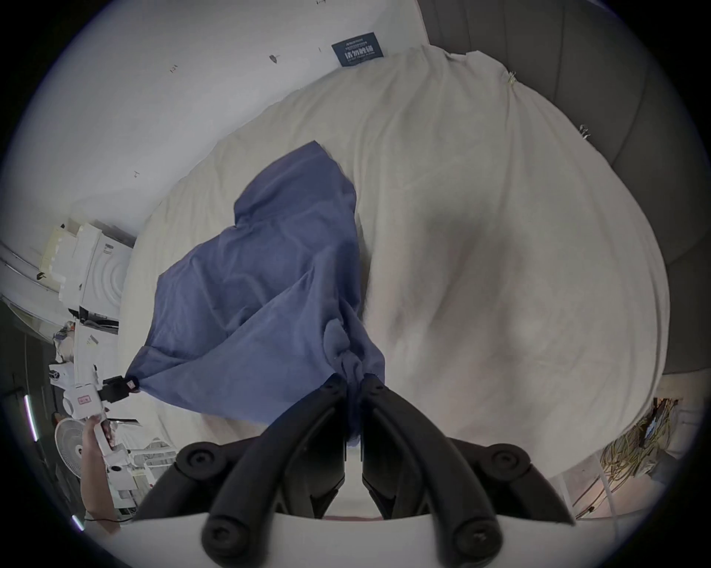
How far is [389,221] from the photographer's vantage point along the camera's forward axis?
239 millimetres

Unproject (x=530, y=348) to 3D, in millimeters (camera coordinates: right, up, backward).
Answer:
(170, -62, -151)

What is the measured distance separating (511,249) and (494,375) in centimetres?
12.9

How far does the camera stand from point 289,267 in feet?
0.87

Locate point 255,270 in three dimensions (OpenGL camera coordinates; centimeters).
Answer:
(-14.9, 2.1, -29.1)

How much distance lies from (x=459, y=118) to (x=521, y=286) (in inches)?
10.51

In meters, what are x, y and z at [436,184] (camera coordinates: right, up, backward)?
(0.099, 0.123, -0.228)

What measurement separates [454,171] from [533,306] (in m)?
0.18

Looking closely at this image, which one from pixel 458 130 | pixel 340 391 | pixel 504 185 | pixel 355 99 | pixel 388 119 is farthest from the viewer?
pixel 355 99

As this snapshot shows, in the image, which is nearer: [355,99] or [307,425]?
[307,425]

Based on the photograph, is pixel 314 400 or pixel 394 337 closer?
pixel 314 400

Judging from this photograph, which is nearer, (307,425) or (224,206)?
(307,425)

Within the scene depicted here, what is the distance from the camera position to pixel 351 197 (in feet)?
0.86

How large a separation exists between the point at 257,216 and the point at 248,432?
0.35 m

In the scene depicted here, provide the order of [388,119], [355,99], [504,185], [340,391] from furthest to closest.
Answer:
1. [355,99]
2. [388,119]
3. [504,185]
4. [340,391]

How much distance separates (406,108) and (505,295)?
346mm

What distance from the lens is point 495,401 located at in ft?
0.50

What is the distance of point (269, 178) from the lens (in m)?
0.31

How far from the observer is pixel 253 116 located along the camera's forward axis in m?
0.66

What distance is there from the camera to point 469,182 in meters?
0.21

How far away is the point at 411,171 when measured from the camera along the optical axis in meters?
0.24

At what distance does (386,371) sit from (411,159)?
0.876 ft

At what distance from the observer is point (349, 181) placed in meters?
0.28
